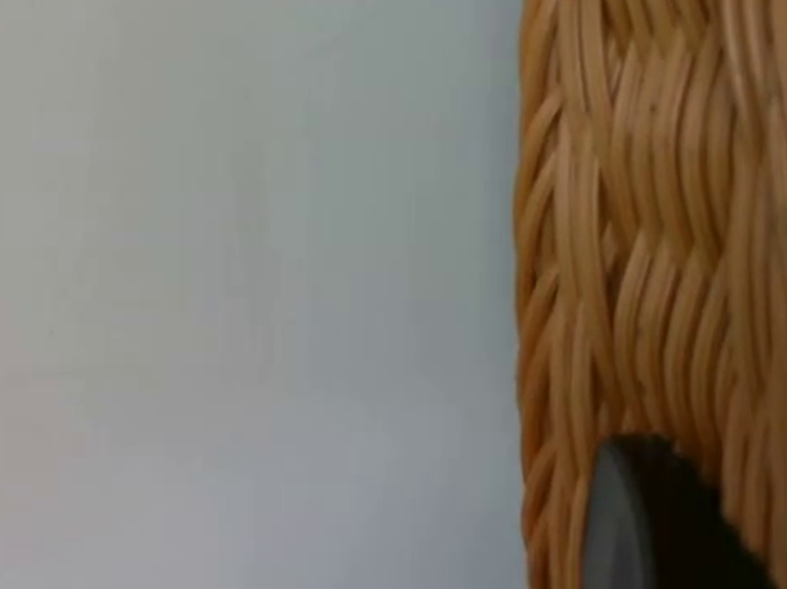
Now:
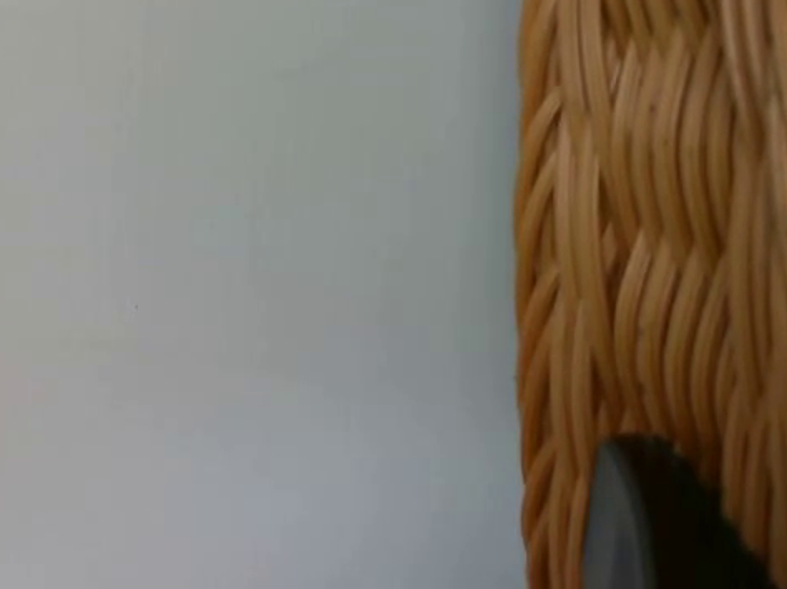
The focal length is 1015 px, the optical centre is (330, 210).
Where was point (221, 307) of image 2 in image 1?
[147, 322]
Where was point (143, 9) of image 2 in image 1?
[30, 17]
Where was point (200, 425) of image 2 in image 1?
[135, 446]
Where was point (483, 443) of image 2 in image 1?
[444, 432]
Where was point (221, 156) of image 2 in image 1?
[132, 164]
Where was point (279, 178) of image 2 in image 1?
[198, 181]
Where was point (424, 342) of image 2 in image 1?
[371, 335]
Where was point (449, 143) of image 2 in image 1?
[380, 126]
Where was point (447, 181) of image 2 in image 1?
[381, 166]
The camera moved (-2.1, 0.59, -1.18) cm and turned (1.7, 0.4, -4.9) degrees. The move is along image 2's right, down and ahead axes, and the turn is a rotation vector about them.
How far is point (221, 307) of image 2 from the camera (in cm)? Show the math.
In image 1: (147, 322)
Lens distortion: small
Without the rotation = (147, 322) rotated by (-1.7, -0.4, 4.9) degrees = (129, 336)
Disparity in x = 129 - 221 = -92 px
Pixels from centre = 129 - 330 = -201 px
Depth = (focal length * move right - pixels from centre * move ahead) / disparity = (1015 * (-2.1) - (-201) * (-1.18)) / (-92) = (-2131.5 - 237.18) / (-92) = -2368.68 / (-92) = 25.7 cm
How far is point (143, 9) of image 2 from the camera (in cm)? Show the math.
In image 1: (30, 17)
Lens distortion: small
Without the rotation = (30, 17) rotated by (-1.7, -0.4, 4.9) degrees = (40, 23)
Disparity in x = 40 - 143 = -103 px
Pixels from centre = 40 - 330 = -290 px
Depth = (focal length * move right - pixels from centre * move ahead) / disparity = (1015 * (-2.1) - (-290) * (-1.18)) / (-103) = (-2131.5 - 342.2) / (-103) = -2473.7 / (-103) = 24.0 cm
